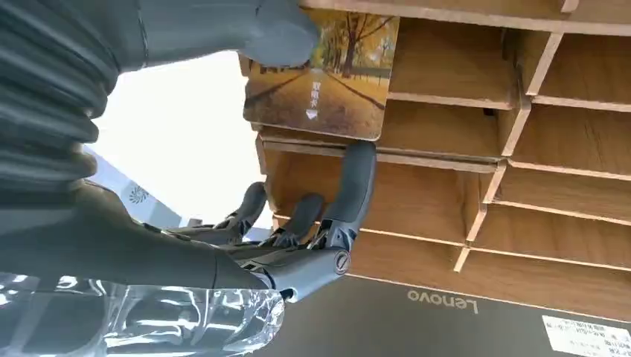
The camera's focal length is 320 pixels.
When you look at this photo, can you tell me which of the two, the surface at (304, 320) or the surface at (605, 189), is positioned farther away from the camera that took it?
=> The surface at (304, 320).
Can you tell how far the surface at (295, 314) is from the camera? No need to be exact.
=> 280 mm.
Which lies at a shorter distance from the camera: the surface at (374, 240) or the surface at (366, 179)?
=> The surface at (366, 179).
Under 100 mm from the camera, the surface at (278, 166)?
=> No.
